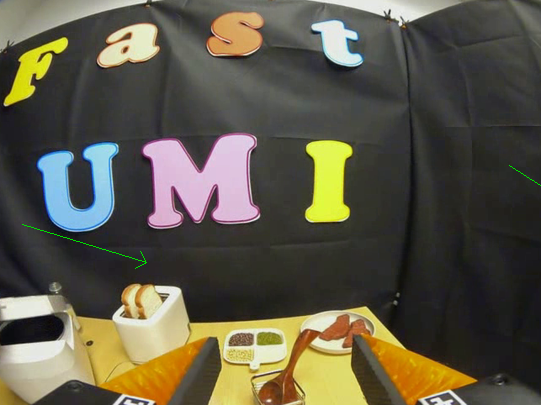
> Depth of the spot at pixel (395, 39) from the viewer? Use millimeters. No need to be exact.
928 millimeters
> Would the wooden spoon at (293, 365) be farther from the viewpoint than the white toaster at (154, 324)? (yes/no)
no
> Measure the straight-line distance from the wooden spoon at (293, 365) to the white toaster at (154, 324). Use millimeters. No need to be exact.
316 millimeters
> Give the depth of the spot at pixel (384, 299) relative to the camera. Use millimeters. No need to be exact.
980 millimeters
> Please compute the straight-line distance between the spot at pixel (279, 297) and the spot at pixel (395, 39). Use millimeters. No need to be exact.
1367 millimeters
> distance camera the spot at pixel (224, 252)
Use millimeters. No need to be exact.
844 millimeters
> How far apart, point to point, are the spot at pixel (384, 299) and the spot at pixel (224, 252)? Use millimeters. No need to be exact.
694 millimeters
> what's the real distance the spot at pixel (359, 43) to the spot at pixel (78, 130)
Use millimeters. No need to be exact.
1130 millimeters
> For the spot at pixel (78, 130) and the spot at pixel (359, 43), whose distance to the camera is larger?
the spot at pixel (359, 43)
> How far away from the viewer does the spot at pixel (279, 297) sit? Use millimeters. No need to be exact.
886 millimeters
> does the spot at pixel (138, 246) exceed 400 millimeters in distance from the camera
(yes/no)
yes
